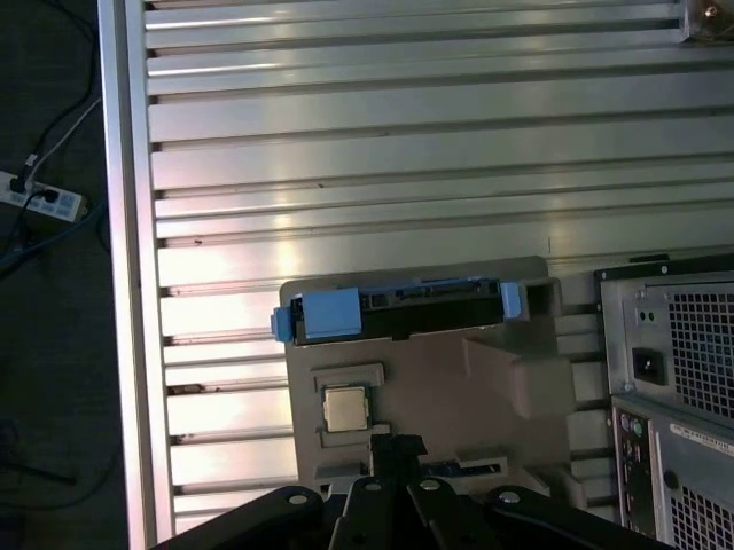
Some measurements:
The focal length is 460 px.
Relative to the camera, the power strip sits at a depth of 118.2 centimetres.
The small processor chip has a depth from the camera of 34.7 centimetres.
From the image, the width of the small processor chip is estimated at 3.5 centimetres.
